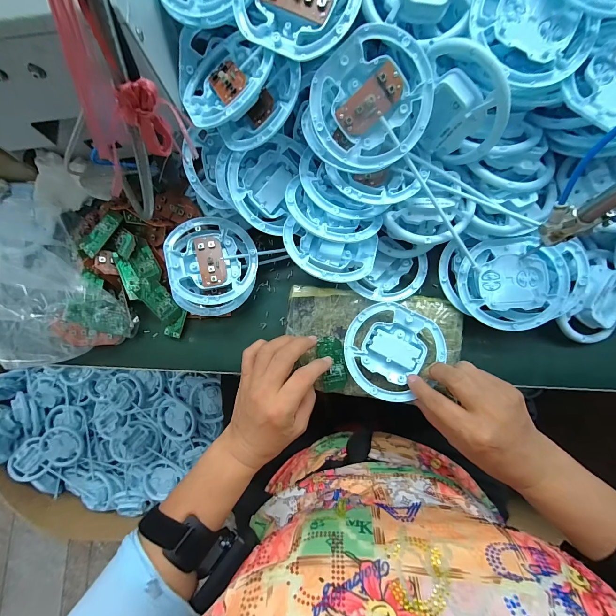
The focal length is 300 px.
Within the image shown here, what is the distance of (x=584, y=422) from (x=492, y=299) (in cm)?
71.8

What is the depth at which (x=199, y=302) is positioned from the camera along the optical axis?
1.118ft

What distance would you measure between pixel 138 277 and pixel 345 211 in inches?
10.31

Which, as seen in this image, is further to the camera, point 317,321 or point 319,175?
point 317,321

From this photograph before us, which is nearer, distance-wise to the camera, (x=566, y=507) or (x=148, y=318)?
(x=566, y=507)

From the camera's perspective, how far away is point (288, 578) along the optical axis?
18.2cm

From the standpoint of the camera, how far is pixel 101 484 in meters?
0.804

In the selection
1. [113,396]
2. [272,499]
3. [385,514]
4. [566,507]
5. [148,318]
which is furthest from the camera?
[113,396]

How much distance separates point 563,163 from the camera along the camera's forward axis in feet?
1.090

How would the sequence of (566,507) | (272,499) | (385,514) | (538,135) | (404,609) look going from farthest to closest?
(272,499)
(538,135)
(566,507)
(385,514)
(404,609)

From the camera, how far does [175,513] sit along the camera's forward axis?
283 mm

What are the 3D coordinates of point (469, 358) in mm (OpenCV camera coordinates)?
(196, 61, 369)

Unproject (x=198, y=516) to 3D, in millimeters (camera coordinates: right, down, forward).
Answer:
(-100, 192, 279)

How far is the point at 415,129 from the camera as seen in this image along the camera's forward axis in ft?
0.904

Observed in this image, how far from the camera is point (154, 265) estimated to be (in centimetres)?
37.7

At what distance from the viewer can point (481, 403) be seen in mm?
259

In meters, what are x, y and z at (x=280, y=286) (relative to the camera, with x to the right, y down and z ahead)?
(-0.036, -0.028, 0.395)

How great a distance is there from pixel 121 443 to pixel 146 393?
122 millimetres

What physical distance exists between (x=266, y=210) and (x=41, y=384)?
904 millimetres

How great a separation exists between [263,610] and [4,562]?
1.568 metres

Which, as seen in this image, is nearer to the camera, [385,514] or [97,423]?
[385,514]

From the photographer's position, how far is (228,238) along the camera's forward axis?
1.212 feet

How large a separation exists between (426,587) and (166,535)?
223 mm
